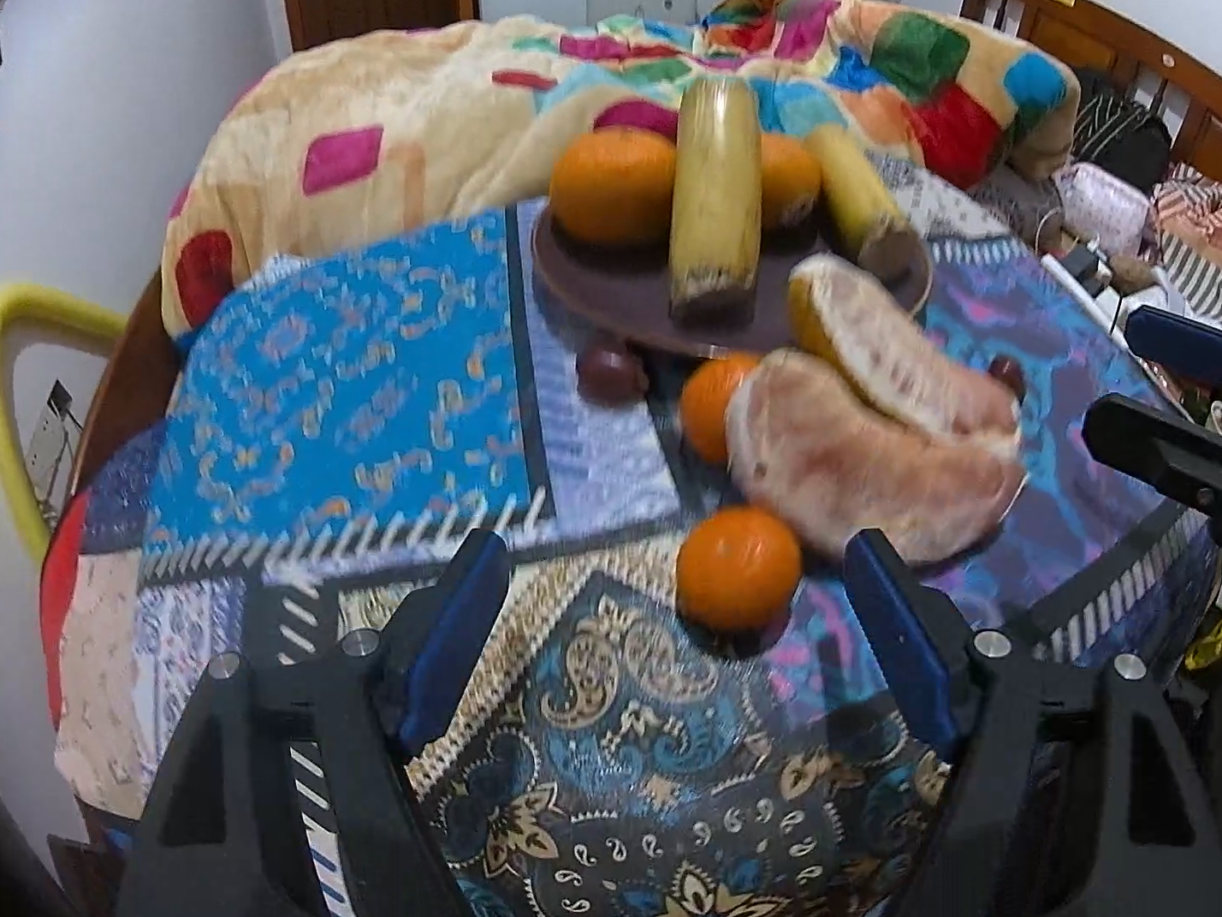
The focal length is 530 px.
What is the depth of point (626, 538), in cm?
15.6
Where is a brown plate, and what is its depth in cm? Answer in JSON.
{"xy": [621, 292], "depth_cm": 22.4}
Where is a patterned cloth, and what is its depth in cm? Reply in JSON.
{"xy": [631, 783], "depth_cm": 10.6}
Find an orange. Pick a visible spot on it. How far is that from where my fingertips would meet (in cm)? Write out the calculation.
Where the fingertips would meet: at (677, 535), depth ≈ 13.1 cm
Orange: at (740, 566), depth ≈ 12.4 cm
Ahead = object depth − fingertip depth = 12.4 − 13.1 = -0.7 cm
Right of the fingertips ≈ 1.6 cm
Down from the fingertips ≈ 0.6 cm
Total distance = √(ahead² + right² + down²) = √((-0.7)² + 1.6² + 0.6²) = 1.8 cm
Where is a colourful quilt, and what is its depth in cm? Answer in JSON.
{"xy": [374, 137], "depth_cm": 41.9}
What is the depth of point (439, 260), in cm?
25.1
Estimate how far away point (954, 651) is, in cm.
6.8
